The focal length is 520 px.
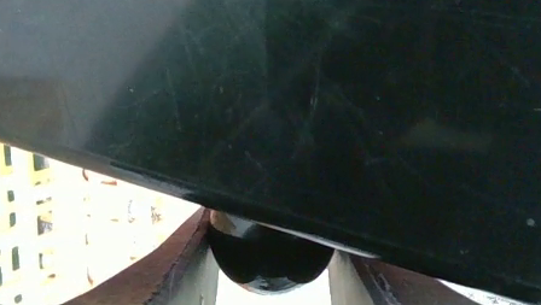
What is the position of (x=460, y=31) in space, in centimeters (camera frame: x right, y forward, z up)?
(2.9, 7.8, 1.8)

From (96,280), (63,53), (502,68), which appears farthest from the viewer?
(96,280)

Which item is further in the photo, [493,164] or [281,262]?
[281,262]

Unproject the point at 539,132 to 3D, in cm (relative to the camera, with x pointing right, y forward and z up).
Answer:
(4.1, 7.9, 0.3)

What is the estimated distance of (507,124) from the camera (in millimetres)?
79

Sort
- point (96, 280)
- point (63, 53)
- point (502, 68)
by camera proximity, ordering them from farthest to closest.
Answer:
point (96, 280)
point (63, 53)
point (502, 68)

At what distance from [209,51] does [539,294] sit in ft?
0.222

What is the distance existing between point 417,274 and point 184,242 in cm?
4.8

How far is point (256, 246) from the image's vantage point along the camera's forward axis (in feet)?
0.381

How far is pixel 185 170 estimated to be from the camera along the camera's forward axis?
0.314 ft

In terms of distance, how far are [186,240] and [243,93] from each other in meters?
0.038

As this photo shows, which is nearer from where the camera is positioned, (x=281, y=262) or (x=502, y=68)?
(x=502, y=68)

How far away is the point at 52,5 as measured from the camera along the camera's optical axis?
0.319ft

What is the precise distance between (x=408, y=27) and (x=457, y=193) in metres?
0.028

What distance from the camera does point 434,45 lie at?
80 mm

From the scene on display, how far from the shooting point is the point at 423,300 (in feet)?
0.262

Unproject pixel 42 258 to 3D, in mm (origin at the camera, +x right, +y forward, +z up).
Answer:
(-91, 210, -43)

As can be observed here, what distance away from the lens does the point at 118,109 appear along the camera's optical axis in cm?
9.7

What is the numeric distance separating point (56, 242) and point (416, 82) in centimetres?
18.2

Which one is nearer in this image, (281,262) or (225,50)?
(225,50)

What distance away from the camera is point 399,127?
0.274 feet

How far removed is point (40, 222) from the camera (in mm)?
207
